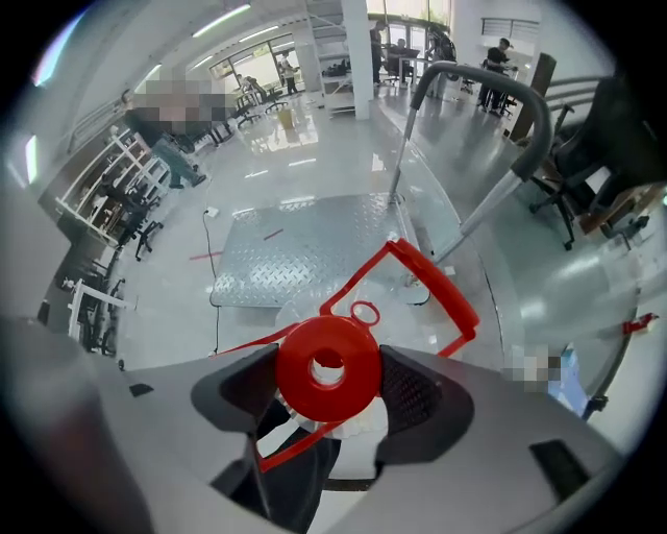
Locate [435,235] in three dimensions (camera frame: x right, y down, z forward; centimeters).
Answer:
(31.2, -10.6, 42.4)

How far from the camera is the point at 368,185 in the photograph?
3.873 feet

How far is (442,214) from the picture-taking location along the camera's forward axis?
37.3 cm

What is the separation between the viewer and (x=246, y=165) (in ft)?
5.547

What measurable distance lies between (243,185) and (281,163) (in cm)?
49.3

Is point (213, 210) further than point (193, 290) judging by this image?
Yes

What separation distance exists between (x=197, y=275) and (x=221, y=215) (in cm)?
63.8

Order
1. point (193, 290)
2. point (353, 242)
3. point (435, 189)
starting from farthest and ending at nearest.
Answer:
point (193, 290) → point (353, 242) → point (435, 189)

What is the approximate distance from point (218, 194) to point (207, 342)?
161.0 centimetres

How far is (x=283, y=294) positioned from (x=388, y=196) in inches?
29.50

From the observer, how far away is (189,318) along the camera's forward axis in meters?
0.935

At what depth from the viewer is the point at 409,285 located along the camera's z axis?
0.627 metres

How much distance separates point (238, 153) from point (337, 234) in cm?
253.9

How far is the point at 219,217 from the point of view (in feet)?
4.327

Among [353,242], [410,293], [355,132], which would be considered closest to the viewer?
[410,293]

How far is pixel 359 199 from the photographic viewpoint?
0.867 m

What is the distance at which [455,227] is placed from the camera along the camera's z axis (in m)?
0.318

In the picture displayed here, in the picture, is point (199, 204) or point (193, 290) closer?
point (193, 290)

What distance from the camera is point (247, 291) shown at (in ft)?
2.420

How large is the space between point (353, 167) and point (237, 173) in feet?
4.815

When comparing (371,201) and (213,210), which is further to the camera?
(213,210)

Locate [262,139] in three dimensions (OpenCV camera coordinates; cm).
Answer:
(-115.7, -216.0, 204.0)

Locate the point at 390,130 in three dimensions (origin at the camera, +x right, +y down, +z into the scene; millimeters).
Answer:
(601, -1441, 1267)
